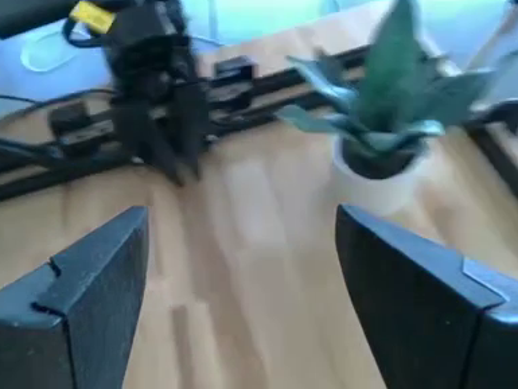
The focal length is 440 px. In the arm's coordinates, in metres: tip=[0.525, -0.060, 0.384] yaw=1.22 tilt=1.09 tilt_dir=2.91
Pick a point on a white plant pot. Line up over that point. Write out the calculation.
White plant pot: at (380, 167)
Where the gripper would land: below the image
Offset right in the image ≈ 0.106 m
Offset up in the image ≈ 0.225 m
Image right, in the arm's axes = (cos(yaw), sin(yaw)) = (cos(1.22), sin(1.22)) = (0.344, 0.939)
Image up, in the arm's axes = (-sin(yaw), cos(yaw)) = (-0.939, 0.344)
Move = offset right × image right + offset up × image up = 0.106 × (0.344, 0.939) + 0.225 × (-0.939, 0.344) = (-0.175, 0.177) m
Target = tip + move = (0.525, -0.060) + (-0.175, 0.177) = (0.350, 0.117) m
Length of the move = √((-0.175)² + 0.177²) = 0.249 m
Lined up to begin with (within 0.02 m)? 0.249 ≥ 0.02, so no
